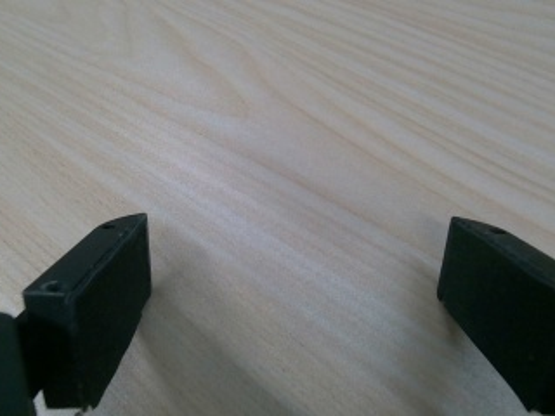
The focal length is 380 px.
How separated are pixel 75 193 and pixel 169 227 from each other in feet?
0.109

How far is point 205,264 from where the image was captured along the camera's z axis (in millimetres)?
106

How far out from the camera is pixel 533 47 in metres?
0.158

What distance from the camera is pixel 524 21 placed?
6.56 inches

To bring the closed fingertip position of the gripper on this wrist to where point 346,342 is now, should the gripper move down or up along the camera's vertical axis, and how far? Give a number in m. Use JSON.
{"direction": "down", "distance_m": 0.028}

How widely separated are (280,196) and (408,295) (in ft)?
0.152

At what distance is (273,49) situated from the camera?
152 mm

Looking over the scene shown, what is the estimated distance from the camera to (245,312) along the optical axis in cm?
10.0

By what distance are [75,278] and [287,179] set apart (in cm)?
7.4

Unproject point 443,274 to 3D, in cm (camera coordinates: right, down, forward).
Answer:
(4.0, 1.6, 9.3)

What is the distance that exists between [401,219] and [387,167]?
0.019 meters

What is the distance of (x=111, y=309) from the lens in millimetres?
69

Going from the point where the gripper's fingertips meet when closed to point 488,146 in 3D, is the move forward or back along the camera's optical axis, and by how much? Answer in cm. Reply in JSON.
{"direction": "forward", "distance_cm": 1.9}

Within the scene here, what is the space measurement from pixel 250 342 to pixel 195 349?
1.4 cm

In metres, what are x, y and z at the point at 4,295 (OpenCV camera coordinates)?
(-0.075, 0.024, 0.098)

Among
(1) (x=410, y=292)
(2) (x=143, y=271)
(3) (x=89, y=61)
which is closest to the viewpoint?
(2) (x=143, y=271)

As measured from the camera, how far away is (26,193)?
0.114 meters

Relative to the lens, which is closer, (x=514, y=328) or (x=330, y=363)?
(x=514, y=328)

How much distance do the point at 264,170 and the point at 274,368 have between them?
60 mm

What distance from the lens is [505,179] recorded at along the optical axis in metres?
0.125

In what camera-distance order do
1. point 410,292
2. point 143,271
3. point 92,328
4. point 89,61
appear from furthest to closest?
point 89,61
point 410,292
point 143,271
point 92,328

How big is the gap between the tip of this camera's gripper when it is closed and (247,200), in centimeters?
1.6

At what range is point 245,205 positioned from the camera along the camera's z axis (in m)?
0.116

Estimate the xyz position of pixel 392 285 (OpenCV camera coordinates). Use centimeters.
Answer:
(3.2, 2.1, 10.6)

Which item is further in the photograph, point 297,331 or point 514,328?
point 297,331

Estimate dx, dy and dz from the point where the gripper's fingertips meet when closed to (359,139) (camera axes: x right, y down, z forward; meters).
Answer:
(0.025, -0.030, 0.018)

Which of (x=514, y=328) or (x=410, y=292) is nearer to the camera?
(x=514, y=328)
